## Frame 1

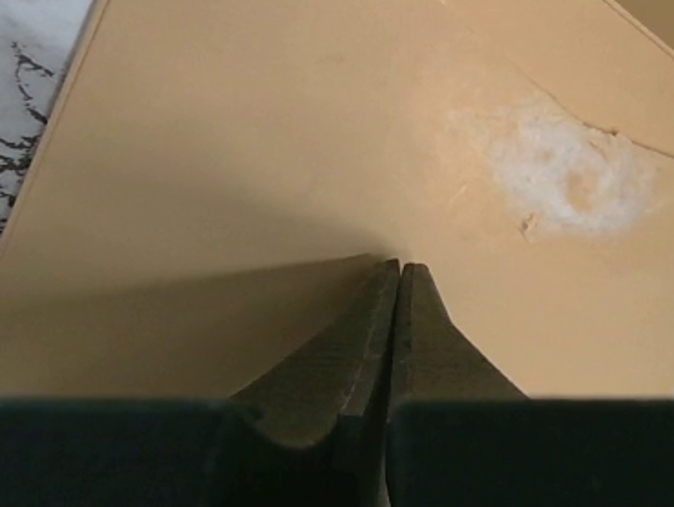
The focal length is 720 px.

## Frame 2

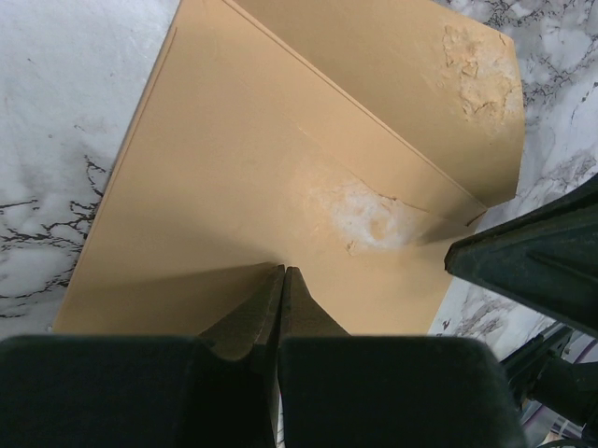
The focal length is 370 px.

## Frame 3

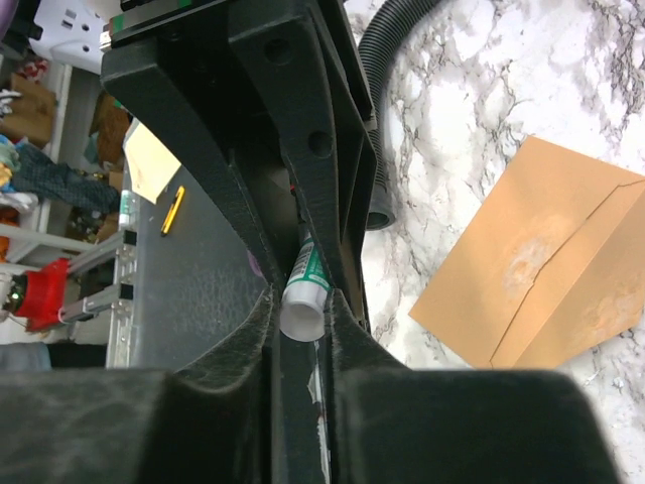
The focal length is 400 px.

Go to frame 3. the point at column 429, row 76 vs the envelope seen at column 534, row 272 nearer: the envelope seen at column 534, row 272
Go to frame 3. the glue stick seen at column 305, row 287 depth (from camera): 15 cm
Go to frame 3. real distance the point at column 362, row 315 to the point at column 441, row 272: 26 cm
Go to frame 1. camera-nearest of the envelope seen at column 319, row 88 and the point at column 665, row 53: the envelope seen at column 319, row 88
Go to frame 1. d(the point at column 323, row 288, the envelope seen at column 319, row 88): 4 cm
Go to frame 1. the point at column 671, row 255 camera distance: 21 cm
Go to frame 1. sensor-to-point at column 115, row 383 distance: 13 cm
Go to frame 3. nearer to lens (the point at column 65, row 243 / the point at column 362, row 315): the point at column 362, row 315
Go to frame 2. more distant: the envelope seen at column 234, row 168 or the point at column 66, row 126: the envelope seen at column 234, row 168
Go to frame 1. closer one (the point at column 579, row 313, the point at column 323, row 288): the point at column 323, row 288
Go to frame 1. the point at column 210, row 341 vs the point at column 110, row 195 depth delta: 2 cm
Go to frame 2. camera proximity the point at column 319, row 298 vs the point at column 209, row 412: the point at column 209, row 412
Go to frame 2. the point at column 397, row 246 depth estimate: 20 cm
